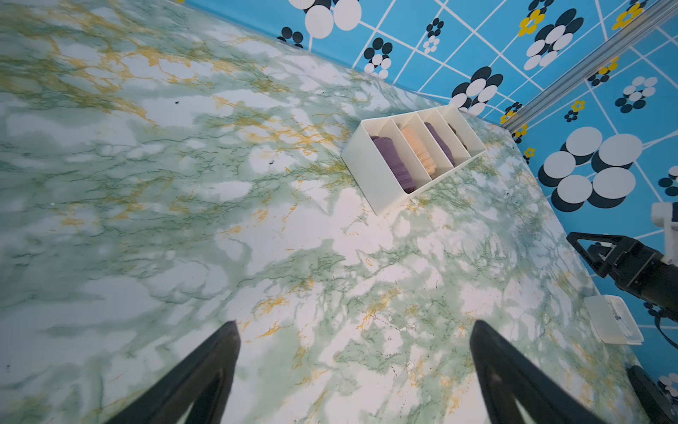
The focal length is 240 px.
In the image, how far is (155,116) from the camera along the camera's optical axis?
0.269 m

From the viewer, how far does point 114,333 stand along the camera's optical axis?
0.597 feet

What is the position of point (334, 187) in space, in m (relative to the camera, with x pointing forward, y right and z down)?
(0.346, -0.028, -0.012)

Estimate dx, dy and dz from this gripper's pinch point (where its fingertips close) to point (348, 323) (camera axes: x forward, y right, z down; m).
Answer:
(0.174, -0.005, 0.084)

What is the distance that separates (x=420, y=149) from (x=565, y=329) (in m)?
0.434

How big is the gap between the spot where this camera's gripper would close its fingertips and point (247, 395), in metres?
0.176

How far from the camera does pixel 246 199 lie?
10.91 inches

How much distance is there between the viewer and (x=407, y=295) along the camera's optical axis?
0.322 meters

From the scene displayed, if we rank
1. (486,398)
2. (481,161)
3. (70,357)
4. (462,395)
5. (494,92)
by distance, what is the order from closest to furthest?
1. (486,398)
2. (70,357)
3. (462,395)
4. (481,161)
5. (494,92)

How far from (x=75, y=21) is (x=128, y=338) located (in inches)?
13.27

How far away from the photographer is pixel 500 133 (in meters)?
0.759

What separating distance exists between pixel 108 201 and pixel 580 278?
2.850 feet

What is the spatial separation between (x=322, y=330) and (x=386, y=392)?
93 millimetres

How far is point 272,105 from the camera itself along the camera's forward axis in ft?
1.177

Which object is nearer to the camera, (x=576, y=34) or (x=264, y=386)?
(x=264, y=386)

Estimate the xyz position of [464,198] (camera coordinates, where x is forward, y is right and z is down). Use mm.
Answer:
(493, 230, 4)

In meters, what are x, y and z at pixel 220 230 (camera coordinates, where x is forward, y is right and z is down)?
(0.249, -0.140, 0.033)

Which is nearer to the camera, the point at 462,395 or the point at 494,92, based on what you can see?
the point at 462,395

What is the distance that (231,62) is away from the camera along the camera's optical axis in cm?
35.8

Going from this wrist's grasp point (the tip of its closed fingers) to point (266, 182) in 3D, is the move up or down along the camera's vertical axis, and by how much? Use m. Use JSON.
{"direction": "up", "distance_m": 0.068}

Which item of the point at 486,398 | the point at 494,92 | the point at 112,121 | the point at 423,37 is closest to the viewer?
the point at 486,398

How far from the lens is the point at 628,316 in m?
0.508

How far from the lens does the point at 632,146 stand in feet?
1.969

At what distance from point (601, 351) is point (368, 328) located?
53.6 centimetres

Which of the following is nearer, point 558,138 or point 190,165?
point 190,165

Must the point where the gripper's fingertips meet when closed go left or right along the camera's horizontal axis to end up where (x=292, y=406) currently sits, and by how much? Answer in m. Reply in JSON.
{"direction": "left", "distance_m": 0.054}

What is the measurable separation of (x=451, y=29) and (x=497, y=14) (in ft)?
0.341
